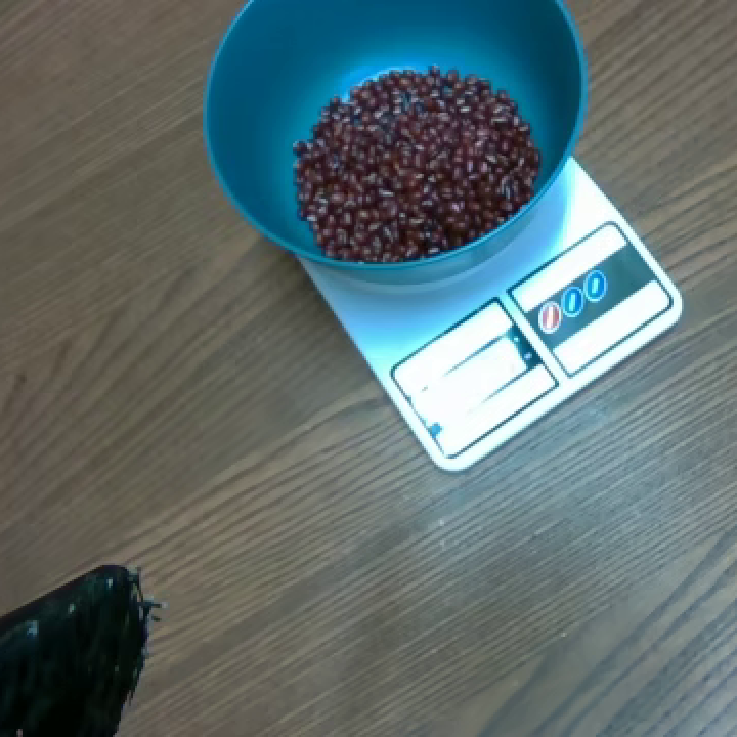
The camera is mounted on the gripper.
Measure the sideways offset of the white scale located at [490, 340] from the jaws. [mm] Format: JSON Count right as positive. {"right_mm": 12}
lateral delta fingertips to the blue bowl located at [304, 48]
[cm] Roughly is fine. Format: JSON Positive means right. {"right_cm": -8}
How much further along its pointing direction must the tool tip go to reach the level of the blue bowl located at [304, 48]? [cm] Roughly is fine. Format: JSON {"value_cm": 30}
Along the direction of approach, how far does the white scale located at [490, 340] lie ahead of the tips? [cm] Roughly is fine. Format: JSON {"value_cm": 24}
